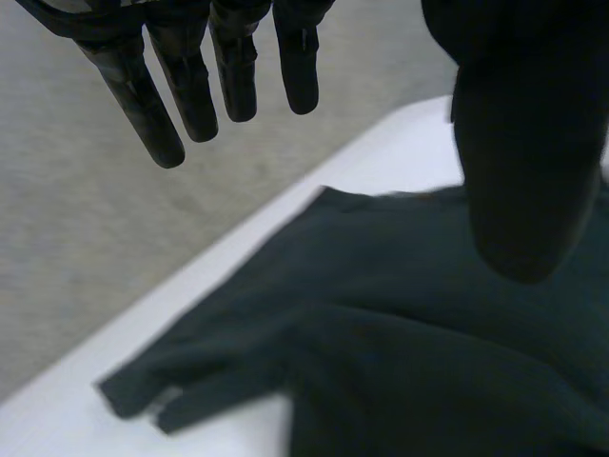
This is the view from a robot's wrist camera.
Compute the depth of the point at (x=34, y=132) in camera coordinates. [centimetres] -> approximately 61.2 cm
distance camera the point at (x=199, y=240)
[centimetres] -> approximately 77.2 cm
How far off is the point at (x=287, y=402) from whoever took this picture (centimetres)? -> approximately 31.4 cm
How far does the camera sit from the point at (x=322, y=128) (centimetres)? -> approximately 89.5 cm
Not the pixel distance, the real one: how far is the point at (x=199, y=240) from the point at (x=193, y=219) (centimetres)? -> approximately 4.5 cm
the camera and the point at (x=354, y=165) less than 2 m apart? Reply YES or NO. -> YES
